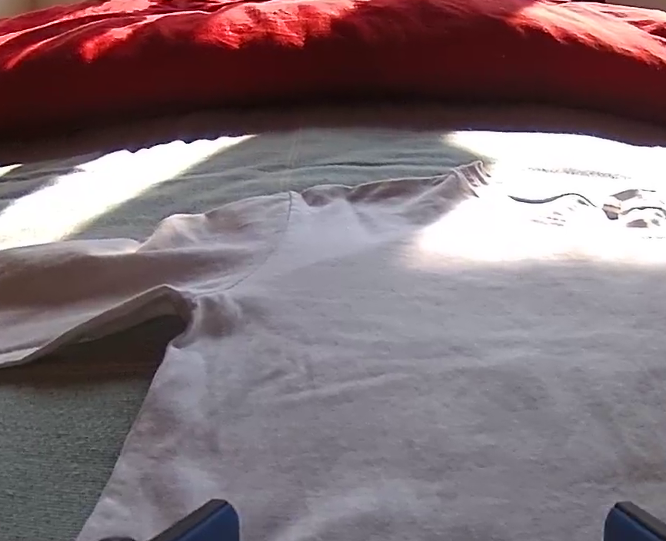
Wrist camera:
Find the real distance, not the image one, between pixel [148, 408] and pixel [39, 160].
46.2 centimetres
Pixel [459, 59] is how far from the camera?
62.9 centimetres
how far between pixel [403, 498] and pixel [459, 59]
56.9 centimetres
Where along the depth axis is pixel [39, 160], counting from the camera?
55.8 centimetres
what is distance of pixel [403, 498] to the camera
17.8 centimetres
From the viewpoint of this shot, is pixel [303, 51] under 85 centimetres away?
yes
